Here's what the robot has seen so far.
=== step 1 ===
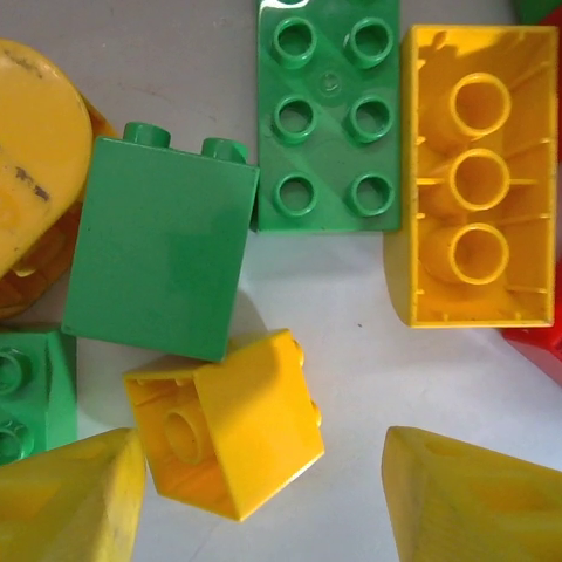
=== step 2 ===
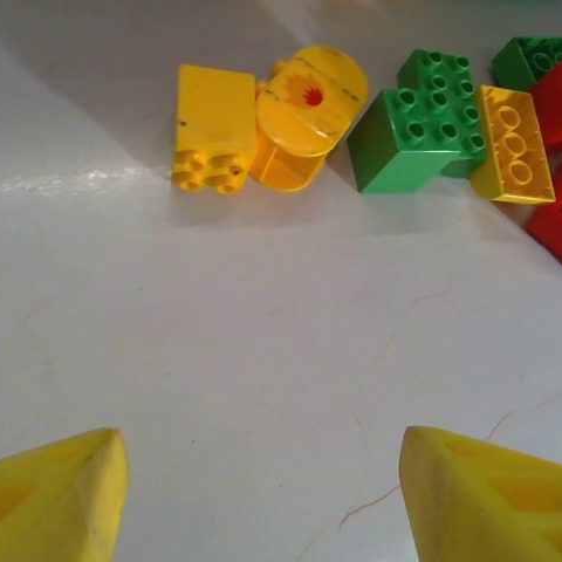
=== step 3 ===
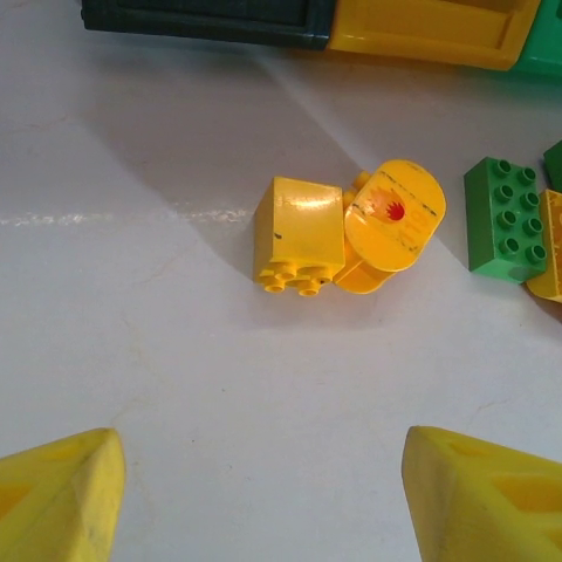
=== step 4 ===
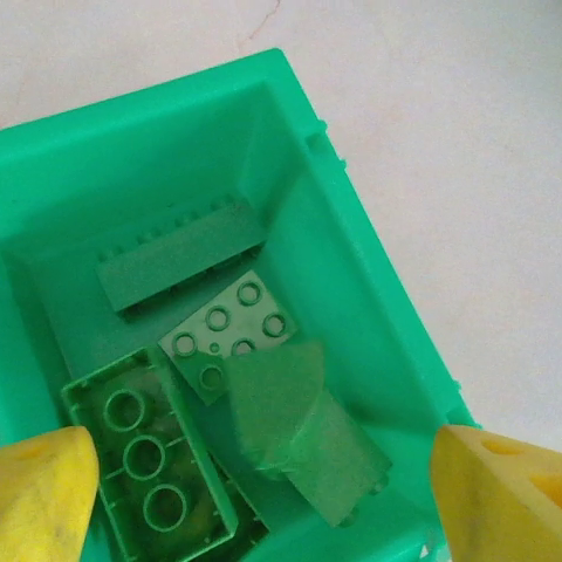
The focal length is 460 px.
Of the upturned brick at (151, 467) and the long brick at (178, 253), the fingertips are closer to the upturned brick.
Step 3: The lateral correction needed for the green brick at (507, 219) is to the right.
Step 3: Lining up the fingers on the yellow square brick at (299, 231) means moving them 1.5 centimetres to the right and 0.8 centimetres up.
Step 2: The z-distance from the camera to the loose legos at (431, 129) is 20.5 centimetres.
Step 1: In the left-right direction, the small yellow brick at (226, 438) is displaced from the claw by 0.7 centimetres to the left.
